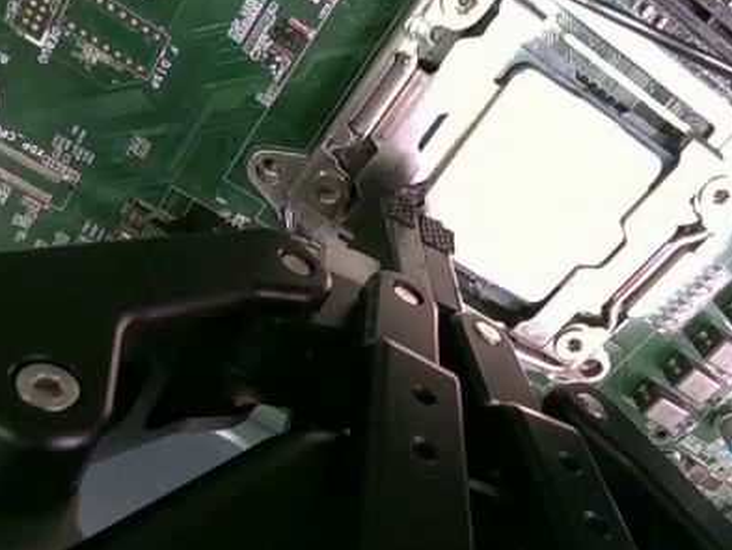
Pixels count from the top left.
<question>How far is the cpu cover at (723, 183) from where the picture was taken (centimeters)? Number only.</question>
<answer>15.5</answer>
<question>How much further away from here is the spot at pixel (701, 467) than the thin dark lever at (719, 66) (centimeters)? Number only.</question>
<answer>5.5</answer>
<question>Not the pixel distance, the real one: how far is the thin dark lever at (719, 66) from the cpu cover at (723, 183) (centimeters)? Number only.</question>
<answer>2.4</answer>
